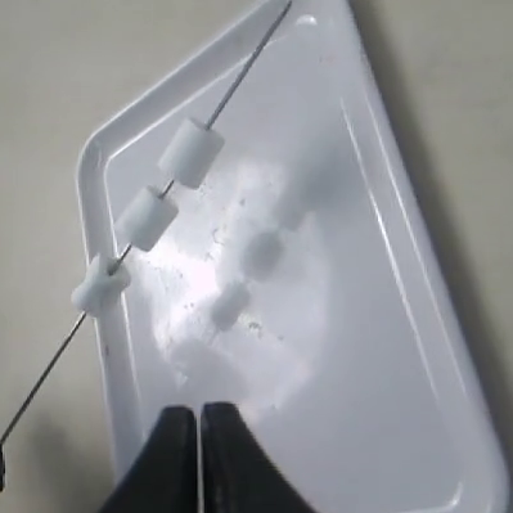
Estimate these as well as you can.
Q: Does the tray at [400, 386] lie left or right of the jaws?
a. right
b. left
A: a
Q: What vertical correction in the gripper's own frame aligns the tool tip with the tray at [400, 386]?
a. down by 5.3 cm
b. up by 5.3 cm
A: a
